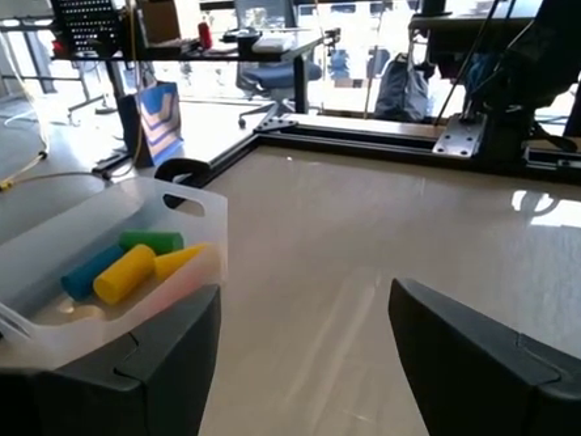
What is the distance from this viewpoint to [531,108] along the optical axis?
0.543 meters

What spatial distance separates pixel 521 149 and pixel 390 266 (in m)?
0.282

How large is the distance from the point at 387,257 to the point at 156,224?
24.3cm

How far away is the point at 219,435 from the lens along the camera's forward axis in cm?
27.6

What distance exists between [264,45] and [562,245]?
1.735m

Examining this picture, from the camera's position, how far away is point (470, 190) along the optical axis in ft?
1.799

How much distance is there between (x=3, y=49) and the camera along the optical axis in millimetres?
4139

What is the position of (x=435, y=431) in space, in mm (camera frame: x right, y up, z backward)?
(28, -42, -85)

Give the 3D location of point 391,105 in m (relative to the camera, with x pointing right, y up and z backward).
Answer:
(0.699, 0.786, -3.048)

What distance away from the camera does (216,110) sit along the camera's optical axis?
3.597 m

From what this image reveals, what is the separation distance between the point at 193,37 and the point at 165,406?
2523 mm

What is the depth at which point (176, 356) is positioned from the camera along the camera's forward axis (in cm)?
6.6

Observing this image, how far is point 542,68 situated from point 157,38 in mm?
2157

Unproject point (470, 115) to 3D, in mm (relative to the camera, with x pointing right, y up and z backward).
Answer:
(282, 161, -698)

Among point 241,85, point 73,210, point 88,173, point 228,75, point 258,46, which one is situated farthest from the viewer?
point 228,75

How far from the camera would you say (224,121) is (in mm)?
3482

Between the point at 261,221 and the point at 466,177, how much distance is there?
0.281 meters

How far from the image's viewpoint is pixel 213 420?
0.934ft

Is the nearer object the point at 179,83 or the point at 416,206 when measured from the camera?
the point at 416,206

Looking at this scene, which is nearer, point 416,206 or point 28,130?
point 416,206

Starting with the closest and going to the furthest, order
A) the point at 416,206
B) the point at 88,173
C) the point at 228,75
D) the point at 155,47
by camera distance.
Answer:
the point at 416,206
the point at 155,47
the point at 88,173
the point at 228,75

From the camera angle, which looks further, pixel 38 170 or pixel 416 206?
pixel 38 170

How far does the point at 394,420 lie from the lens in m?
0.284
